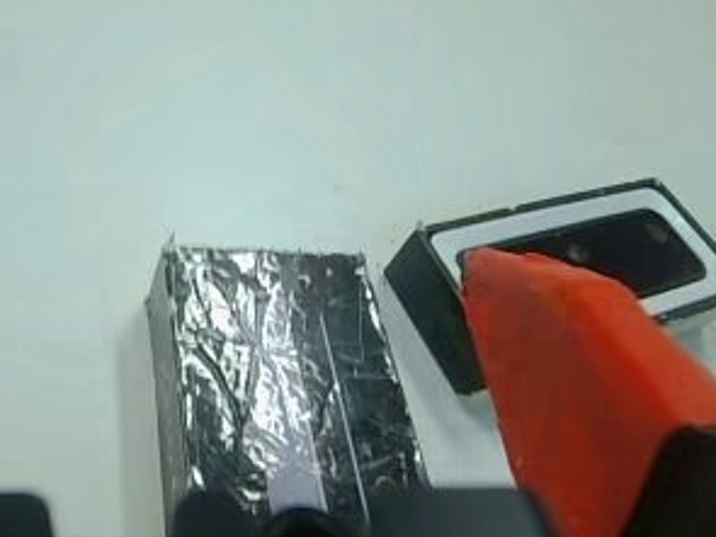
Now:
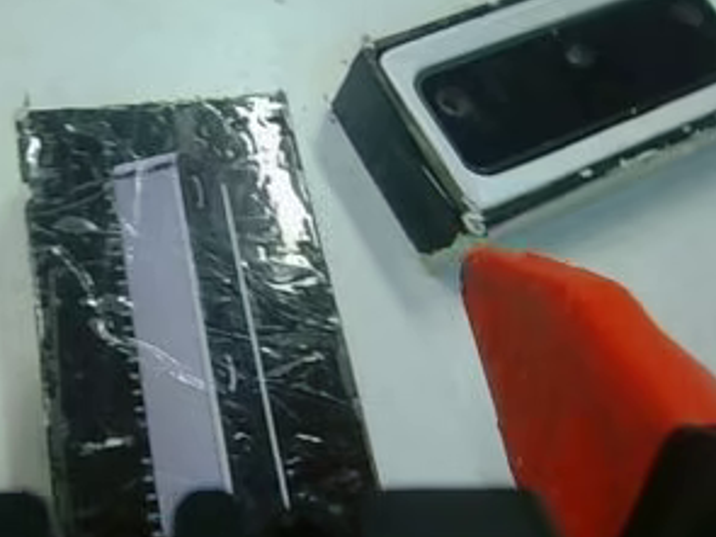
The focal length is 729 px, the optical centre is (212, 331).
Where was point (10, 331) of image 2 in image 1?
[129, 422]
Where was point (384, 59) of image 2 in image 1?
[433, 240]
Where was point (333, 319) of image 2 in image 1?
[409, 429]
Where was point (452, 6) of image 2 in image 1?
[482, 209]
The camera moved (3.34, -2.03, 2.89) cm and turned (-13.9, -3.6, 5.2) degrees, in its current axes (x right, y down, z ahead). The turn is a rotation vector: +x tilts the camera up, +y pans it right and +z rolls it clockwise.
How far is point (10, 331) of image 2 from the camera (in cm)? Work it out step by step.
Match in image 1: (129, 422)
Lens distortion: small
With the camera's turn undone = (129, 422) rotated by (13.9, 3.6, -5.2) degrees = (176, 249)
Disparity in x = 176 - 10 = 166 px
Pixels from centre = 176 - 212 = -36 px
Depth = (focal length * move right - pixels from centre * move ahead) / disparity = (729 * 3.34 - (-36) * 2.89) / 166 = (2434.86 - (-104.04)) / 166 = 2538.9 / 166 = 15.3 cm
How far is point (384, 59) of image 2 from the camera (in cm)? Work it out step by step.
Match in image 1: (433, 240)
Lens distortion: small
With the camera's turn undone = (433, 240) rotated by (13.9, 3.6, -5.2) degrees = (483, 22)
Disparity in x = 483 - 384 = 99 px
Pixels from centre = 483 - 212 = 271 px
Depth = (focal length * move right - pixels from centre * move ahead) / disparity = (729 * 3.34 - 271 * 2.89) / 99 = (2434.86 - 783.19) / 99 = 1651.67 / 99 = 16.7 cm
